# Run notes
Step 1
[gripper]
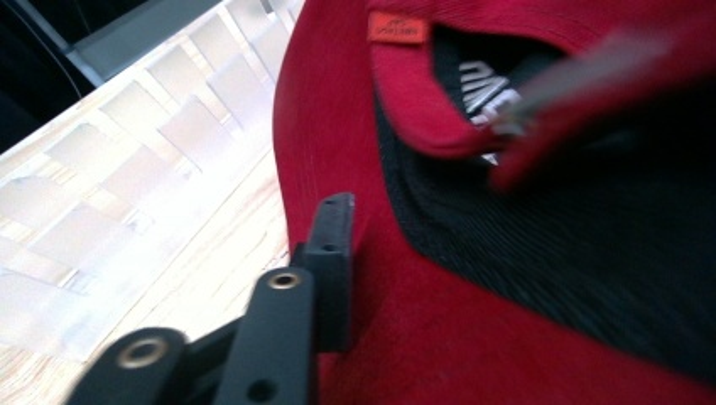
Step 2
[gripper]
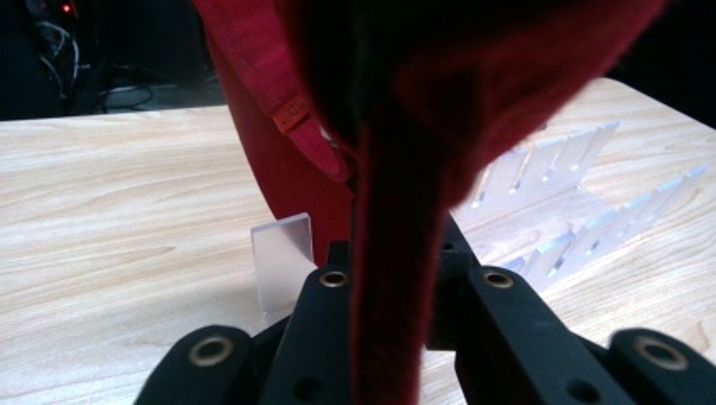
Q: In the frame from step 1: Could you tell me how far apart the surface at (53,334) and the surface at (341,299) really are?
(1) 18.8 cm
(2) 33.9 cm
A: 1
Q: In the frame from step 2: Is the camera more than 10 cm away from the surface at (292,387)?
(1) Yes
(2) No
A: 2
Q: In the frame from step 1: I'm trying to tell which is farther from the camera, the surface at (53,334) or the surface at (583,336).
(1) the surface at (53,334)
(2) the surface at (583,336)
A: 1
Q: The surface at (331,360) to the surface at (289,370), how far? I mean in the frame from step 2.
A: 0.6 cm.
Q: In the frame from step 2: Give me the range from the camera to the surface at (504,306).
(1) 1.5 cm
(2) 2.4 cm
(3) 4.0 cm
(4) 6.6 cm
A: 4
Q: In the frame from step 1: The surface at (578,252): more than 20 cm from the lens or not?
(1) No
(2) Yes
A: 1
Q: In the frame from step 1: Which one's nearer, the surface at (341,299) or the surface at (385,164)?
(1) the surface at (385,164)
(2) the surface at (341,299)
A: 2
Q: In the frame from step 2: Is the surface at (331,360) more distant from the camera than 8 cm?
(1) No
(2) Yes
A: 1
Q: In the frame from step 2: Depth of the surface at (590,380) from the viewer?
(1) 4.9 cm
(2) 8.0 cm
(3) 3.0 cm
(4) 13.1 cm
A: 1
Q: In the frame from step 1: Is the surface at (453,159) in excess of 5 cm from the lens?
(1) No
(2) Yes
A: 2
